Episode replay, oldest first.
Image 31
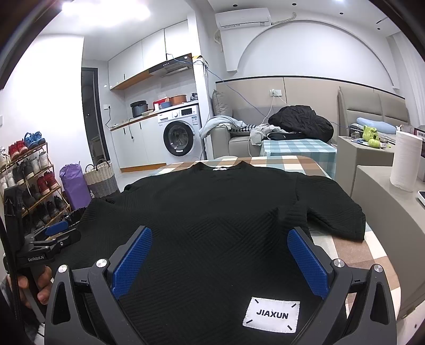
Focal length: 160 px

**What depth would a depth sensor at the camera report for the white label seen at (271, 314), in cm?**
13 cm.

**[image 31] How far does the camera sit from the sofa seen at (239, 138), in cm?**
196 cm.

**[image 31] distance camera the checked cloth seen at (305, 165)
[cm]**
56 cm.

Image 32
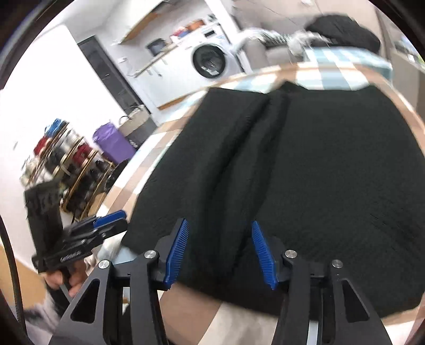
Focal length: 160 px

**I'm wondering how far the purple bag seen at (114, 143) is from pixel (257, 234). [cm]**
180 cm.

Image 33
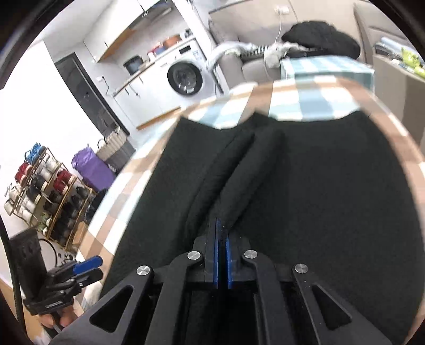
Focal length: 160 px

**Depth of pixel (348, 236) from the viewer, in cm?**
11 cm.

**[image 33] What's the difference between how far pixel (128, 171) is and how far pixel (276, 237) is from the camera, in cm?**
32 cm.

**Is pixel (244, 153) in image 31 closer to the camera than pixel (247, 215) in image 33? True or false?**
False.

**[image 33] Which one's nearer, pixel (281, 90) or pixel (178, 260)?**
Pixel (178, 260).

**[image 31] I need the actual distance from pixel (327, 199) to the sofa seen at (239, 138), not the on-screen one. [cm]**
174 cm.

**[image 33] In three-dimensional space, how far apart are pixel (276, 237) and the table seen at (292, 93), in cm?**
39 cm.

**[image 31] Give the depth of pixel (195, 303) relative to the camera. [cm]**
16 cm.

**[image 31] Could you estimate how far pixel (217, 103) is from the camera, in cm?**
206 cm.

